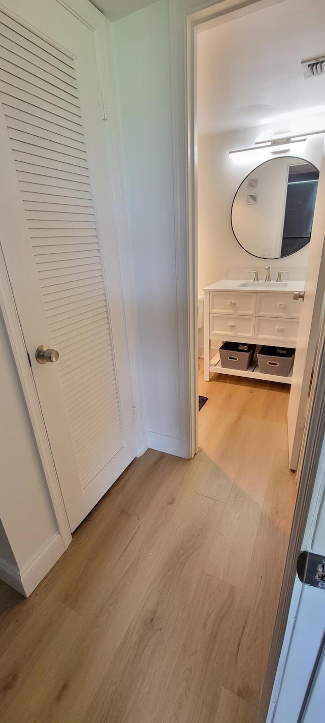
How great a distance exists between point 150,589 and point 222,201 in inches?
112

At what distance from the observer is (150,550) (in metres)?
1.29

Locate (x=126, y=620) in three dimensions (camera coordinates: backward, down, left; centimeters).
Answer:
(-106, 93, 13)

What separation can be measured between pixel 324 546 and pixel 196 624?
0.94 metres

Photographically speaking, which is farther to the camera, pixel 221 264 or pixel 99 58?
pixel 221 264

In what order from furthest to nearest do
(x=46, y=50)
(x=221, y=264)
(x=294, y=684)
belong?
(x=221, y=264), (x=46, y=50), (x=294, y=684)

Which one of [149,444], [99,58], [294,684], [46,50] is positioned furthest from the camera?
[149,444]

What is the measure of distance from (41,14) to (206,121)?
1644 millimetres

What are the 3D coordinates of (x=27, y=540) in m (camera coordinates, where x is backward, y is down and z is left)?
(-1.11, 0.68, 0.51)

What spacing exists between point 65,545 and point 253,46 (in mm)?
2451

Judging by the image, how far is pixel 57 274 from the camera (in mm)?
1096

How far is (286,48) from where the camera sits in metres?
1.41

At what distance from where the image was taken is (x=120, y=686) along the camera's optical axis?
35.5 inches

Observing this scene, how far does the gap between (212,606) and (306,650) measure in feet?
2.58

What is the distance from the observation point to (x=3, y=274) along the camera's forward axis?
0.90 m

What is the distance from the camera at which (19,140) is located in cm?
91

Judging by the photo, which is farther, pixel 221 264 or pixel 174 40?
pixel 221 264

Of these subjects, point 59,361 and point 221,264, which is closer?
point 59,361

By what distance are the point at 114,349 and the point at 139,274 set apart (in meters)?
0.41

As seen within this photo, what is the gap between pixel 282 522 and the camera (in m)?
1.38

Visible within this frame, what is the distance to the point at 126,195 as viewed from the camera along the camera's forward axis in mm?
1409

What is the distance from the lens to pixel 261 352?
2582 mm

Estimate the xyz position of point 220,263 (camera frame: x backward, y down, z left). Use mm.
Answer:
(-2840, -944, -561)
